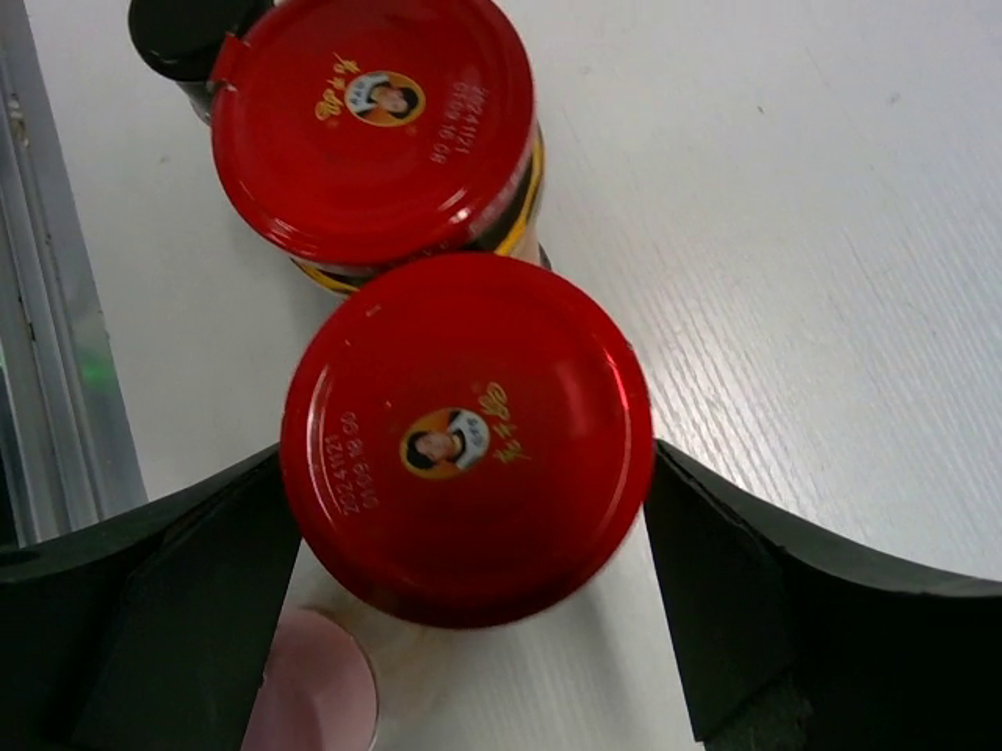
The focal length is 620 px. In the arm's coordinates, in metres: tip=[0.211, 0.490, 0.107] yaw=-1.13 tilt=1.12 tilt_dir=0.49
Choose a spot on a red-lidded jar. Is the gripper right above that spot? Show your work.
Red-lidded jar: at (467, 438)
Going straight down, the gripper lands at: (475, 453)
Error right in the picture ≈ 0.004 m
Error up in the picture ≈ -0.003 m
Picture right, in the arm's axes = (cos(yaw), sin(yaw)) = (cos(-1.13), sin(-1.13)) = (0.427, -0.904)
Picture up, in the arm's axes = (-sin(yaw), cos(yaw)) = (0.904, 0.427)
Move = error right × picture right + error up × picture up = 0.004 × (0.427, -0.904) + (-0.003) × (0.904, 0.427) = (-0.001, -0.005) m
Goal = tip + move = (0.211, 0.490) + (-0.001, -0.005) = (0.210, 0.485) m
Distance to move = √((-0.001)² + (-0.005)²) = 0.005 m
Lined up (within 0.02 m)? 0.005 < 0.02, so yes
